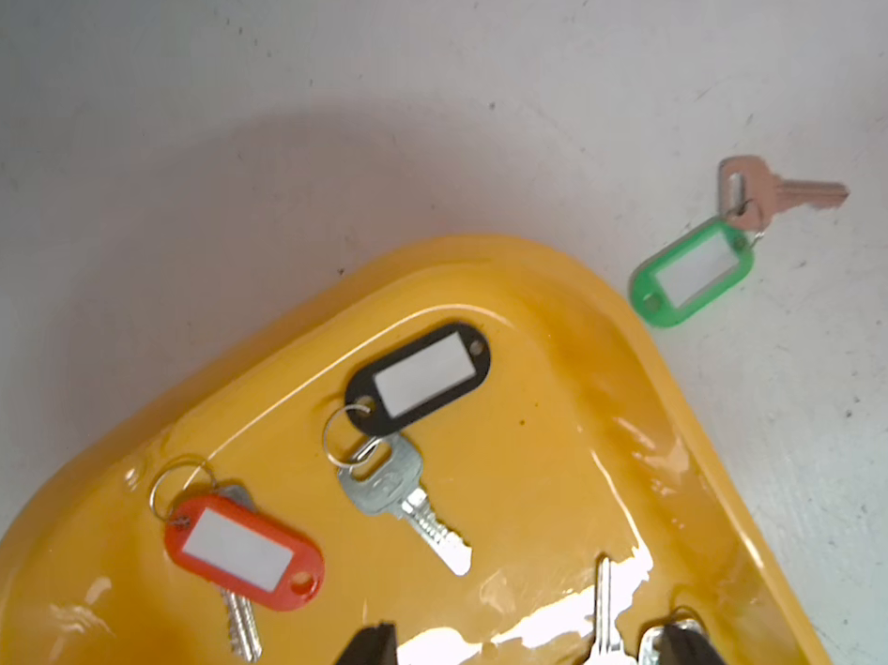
Prompt: Which vertical direction in the frame gets the red tag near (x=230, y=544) over to the green-tagged key?
Response: up

Prompt: Pretend the robot grabs the red tag and brings it to the green-tagged key. Does the gripper carry it left or right in the frame?
Response: right

